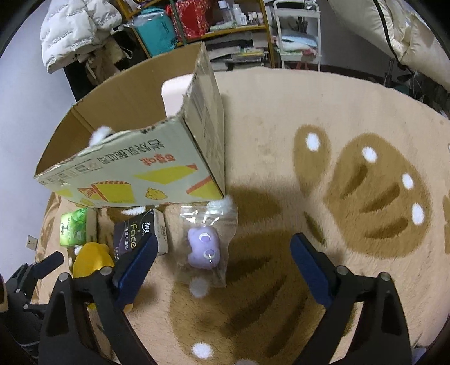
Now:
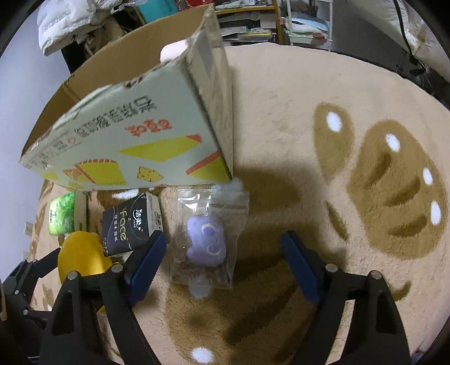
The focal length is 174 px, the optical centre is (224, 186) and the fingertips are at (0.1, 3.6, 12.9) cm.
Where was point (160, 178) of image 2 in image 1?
[165, 197]
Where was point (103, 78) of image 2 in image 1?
[110, 106]
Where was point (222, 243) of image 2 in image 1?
[216, 249]
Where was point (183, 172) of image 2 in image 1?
[184, 192]
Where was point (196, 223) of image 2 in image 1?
[195, 233]
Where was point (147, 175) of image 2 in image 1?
[154, 194]
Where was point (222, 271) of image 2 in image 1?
[217, 272]
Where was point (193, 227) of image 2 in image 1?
[192, 237]
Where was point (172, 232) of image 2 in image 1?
[175, 241]
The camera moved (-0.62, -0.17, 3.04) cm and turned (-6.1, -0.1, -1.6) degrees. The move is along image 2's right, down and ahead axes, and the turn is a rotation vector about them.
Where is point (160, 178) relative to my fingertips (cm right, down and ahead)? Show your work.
Match in image 1: (165, 197)
Lens distortion: small
With the camera's turn undone = (165, 197) rotated by (6.1, 0.1, 1.6) degrees = (165, 177)
Disparity in x = 165 - 160 = 5 px, too small to triangulate
Estimated depth ≈ 13.6 cm
Right of the camera ≈ -5.2 cm
Down from the camera ≈ -0.6 cm
Offset = (right, down, depth) - fingertips = (-5.2, -0.6, 13.6) - (0.1, 3.6, 12.9) = (-5.3, -4.2, 0.7) cm
Between the fingers? no
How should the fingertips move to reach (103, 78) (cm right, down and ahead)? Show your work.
Match in image 1: (110, 106)
Lens distortion: too large to triangulate
Estimated depth ≈ 16.0 cm
Right of the camera ≈ -16.6 cm
Down from the camera ≈ -14.8 cm
Offset = (right, down, depth) - fingertips = (-16.6, -14.8, 16.0) - (0.1, 3.6, 12.9) = (-16.7, -18.4, 3.1) cm
Between the fingers? no
